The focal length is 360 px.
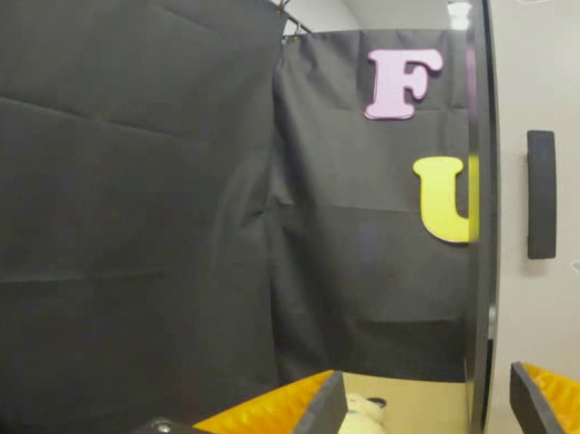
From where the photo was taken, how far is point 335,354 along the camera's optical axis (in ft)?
3.214

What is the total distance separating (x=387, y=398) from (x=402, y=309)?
30.5 cm

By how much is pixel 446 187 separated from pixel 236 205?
586 millimetres

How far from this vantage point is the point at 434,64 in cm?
101.1

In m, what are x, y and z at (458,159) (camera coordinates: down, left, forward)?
(-0.188, -0.481, 0.926)

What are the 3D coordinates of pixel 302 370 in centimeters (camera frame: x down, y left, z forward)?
(54.2, 0.2, 103.4)

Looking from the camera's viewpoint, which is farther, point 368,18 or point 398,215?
point 368,18

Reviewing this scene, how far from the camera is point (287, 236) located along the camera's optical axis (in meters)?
1.031

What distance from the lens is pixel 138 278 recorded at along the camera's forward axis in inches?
28.16

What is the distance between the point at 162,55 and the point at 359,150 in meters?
0.643

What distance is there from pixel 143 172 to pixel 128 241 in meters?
0.169

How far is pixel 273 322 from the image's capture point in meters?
1.039

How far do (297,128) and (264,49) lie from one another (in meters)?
0.340

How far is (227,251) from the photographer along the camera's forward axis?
92.4cm

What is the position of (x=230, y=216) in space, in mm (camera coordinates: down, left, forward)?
(1, 162, 944)

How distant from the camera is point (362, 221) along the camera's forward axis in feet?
3.174

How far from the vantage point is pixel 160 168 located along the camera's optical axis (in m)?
0.775

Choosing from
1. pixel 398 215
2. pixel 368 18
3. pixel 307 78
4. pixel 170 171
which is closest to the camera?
pixel 170 171

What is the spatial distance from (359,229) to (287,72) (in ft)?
2.090

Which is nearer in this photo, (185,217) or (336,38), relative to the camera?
(185,217)

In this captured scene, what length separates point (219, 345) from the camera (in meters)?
0.847

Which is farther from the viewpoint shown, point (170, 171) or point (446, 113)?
point (446, 113)

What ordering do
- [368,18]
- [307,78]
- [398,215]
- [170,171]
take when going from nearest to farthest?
[170,171] → [398,215] → [307,78] → [368,18]
